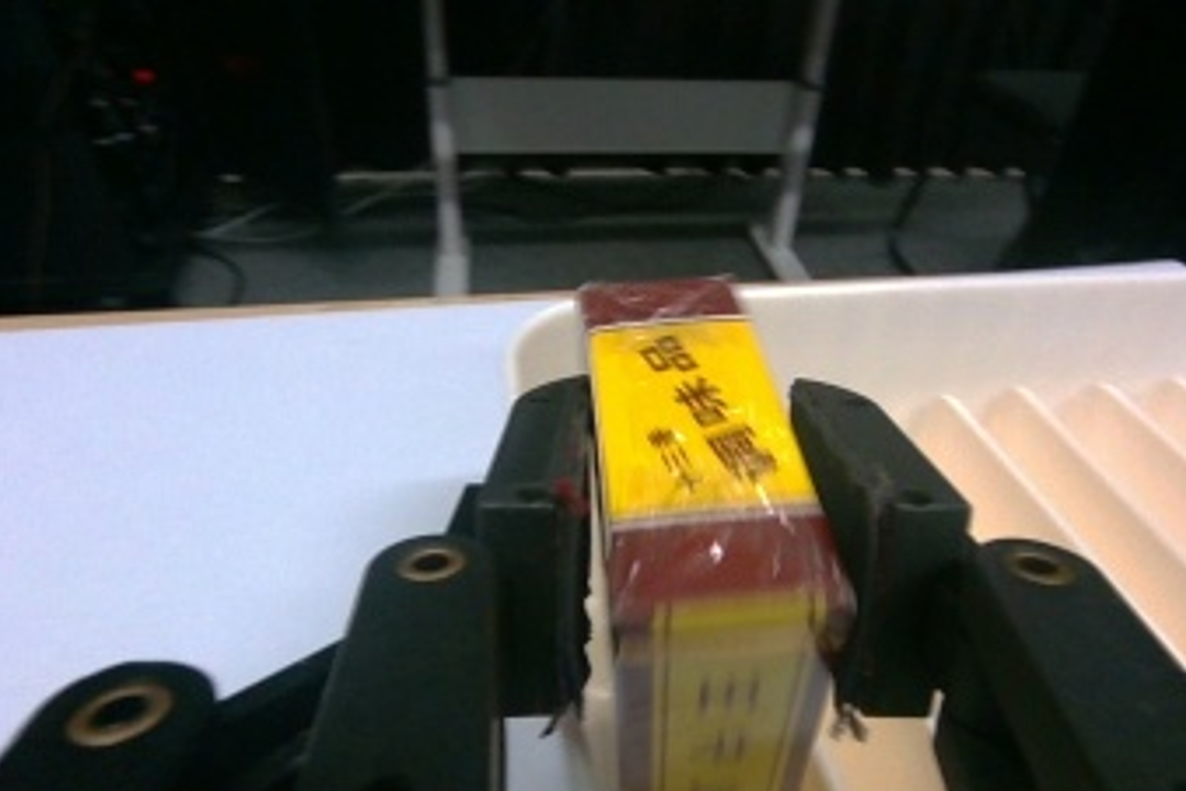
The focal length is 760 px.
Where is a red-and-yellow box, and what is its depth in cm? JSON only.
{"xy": [701, 526], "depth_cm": 7.0}
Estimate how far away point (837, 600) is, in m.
0.067
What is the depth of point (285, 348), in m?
0.317
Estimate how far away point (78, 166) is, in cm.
122.7
